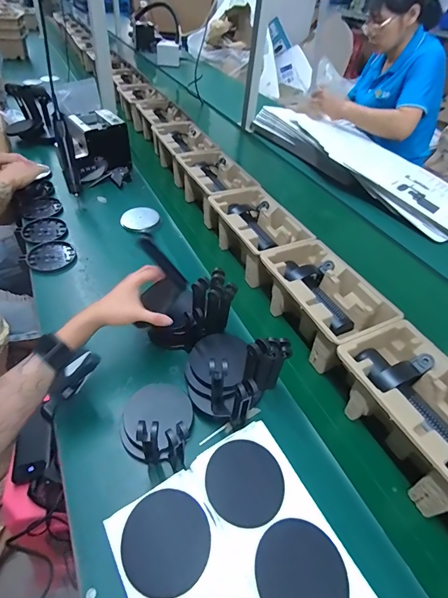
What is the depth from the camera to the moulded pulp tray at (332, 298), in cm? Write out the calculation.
Edges: (261, 254), (402, 316)
Physical size parallel to the image plane ≈ 28.5 cm
Size in pixels = √((402 - 261)² + (316 - 254)²) = 154 px
Focal length ≈ 340 px
Distance from the camera = focal length × physical size / size in pixels = 340 × 28.5 / 154 = 62.9 cm
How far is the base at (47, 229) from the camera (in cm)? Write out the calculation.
Edges: (21, 235), (66, 225)
Physical size parallel to the image plane ≈ 11.1 cm
Size in pixels = √((66 - 21)² + (235 - 225)²) = 46 px
Distance from the camera = focal length × physical size / size in pixels = 340 × 11.1 / 46 = 82.0 cm
